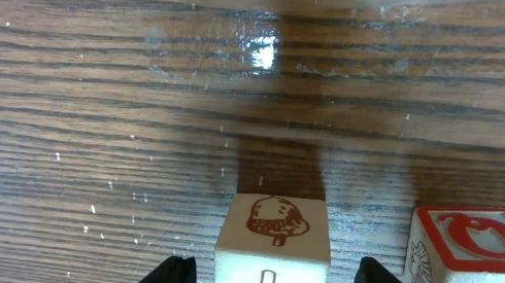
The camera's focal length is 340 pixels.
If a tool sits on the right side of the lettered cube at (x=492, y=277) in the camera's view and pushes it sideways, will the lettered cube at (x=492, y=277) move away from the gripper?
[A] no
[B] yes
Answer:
A
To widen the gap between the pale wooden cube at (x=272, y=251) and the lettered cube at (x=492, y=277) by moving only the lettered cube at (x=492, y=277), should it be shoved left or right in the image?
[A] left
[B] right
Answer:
B
